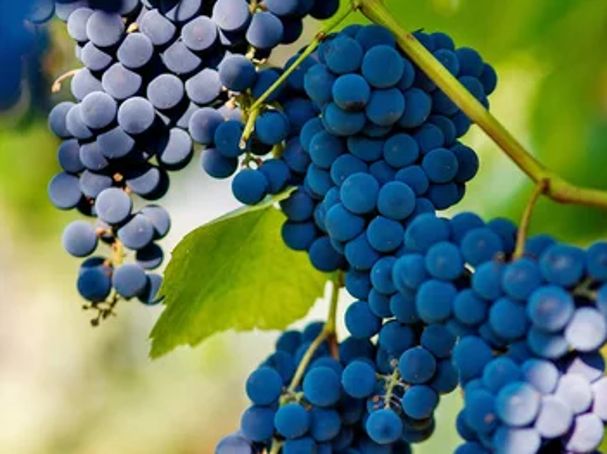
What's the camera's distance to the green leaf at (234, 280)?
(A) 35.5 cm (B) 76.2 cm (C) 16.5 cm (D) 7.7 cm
(B) 76.2 cm
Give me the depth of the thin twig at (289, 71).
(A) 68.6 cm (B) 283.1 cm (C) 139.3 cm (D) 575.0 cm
(A) 68.6 cm
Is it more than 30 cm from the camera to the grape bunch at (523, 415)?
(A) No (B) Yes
(B) Yes
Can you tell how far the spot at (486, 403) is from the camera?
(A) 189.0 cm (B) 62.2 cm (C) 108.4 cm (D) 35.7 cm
(B) 62.2 cm
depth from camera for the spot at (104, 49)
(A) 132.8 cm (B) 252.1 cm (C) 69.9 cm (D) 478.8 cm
(C) 69.9 cm
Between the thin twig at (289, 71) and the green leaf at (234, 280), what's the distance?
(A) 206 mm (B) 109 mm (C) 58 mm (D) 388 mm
(B) 109 mm
